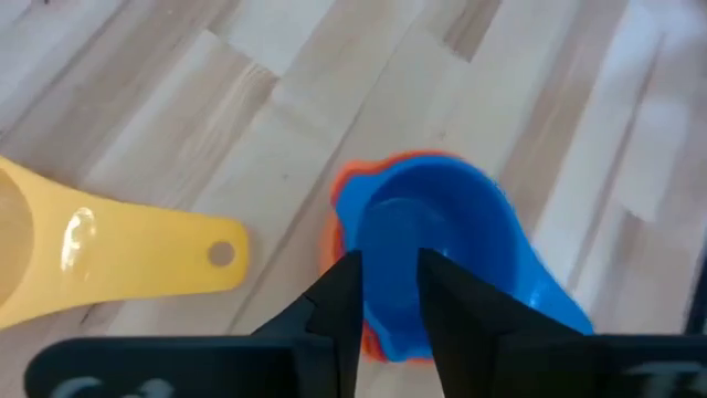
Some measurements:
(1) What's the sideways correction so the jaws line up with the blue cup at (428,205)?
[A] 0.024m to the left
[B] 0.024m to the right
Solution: B
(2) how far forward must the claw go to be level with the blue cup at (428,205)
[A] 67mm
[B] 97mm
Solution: A
